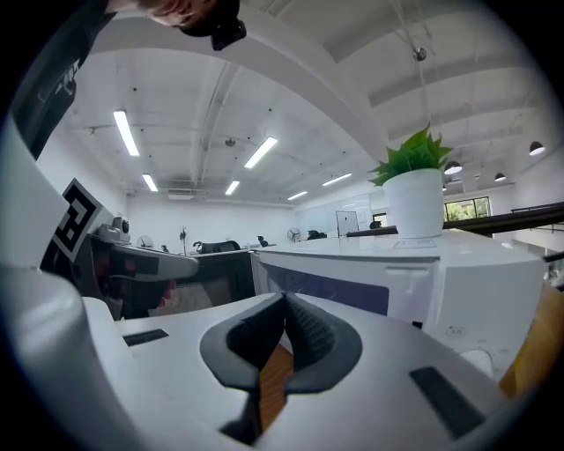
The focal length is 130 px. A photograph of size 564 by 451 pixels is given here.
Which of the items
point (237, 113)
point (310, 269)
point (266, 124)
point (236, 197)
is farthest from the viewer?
point (236, 197)

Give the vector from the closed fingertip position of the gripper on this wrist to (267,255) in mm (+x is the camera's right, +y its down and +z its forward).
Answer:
(-28, 4, 162)

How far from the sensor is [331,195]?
600.7 cm

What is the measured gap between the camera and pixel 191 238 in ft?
16.246

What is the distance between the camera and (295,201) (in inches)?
278.28

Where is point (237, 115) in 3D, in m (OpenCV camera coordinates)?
(-1.053, -2.487, 2.382)

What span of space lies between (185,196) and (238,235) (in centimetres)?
280.1

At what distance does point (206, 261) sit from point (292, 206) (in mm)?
6960

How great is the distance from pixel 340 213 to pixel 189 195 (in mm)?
6073

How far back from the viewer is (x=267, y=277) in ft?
1.086

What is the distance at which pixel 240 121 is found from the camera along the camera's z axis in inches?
101.21

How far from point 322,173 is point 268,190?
265.3 centimetres

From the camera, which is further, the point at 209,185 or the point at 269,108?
the point at 209,185

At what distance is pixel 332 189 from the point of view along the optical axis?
592.3 cm

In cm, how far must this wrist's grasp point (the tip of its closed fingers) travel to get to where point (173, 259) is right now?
12.5

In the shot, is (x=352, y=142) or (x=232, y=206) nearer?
(x=352, y=142)

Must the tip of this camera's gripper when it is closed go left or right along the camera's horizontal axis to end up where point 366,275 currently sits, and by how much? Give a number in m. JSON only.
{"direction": "right", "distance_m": 0.086}

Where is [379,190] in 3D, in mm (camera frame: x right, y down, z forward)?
(3820, -1469, 4636)

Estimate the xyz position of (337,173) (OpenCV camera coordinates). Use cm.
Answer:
(223.7, -227.0, 516.9)

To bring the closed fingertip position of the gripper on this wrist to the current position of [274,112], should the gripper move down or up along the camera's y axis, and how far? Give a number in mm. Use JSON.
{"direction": "up", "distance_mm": 2645}

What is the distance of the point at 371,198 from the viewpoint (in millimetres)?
4861

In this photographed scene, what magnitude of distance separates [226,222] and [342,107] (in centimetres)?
574.7

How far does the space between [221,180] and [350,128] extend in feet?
16.324

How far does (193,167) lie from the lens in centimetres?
367.5

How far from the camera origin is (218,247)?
1.183 metres

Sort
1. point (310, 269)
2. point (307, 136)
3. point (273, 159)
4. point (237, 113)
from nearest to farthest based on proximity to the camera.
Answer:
1. point (310, 269)
2. point (237, 113)
3. point (307, 136)
4. point (273, 159)

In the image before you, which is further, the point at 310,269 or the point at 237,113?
the point at 237,113
